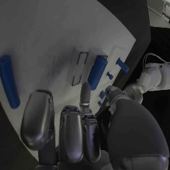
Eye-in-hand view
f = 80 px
What is the direct line distance between the block at pixel (x=96, y=72) and the point at (x=36, y=74)? 10.3 centimeters
depth from camera for the block at pixel (x=96, y=72) 15.8 centimeters
Camera-to-point at (x=96, y=77) range? 16.4 centimeters
What's the depth to the point at (x=47, y=47)? 9.5 centimeters
